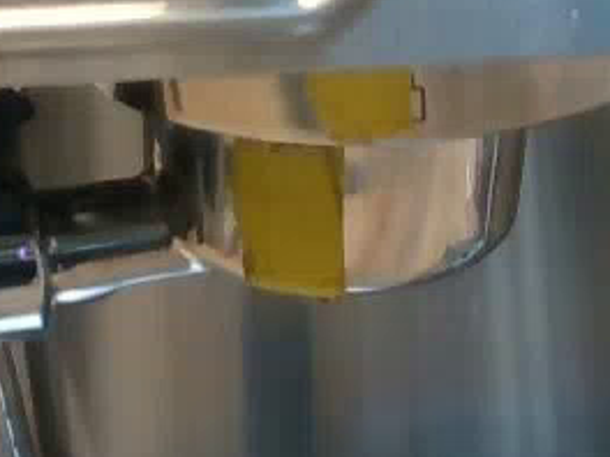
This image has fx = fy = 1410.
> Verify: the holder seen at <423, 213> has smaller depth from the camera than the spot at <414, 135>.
No
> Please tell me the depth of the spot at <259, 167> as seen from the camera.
8.0 in
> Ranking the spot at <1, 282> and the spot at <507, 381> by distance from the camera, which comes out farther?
The spot at <507, 381>
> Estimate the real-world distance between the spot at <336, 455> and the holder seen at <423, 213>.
4.5 in
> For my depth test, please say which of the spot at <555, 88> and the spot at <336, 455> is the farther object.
The spot at <336, 455>
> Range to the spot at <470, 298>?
11.3 in
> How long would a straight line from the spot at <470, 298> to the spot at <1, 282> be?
4.4 in
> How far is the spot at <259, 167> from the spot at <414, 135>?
1.5 in
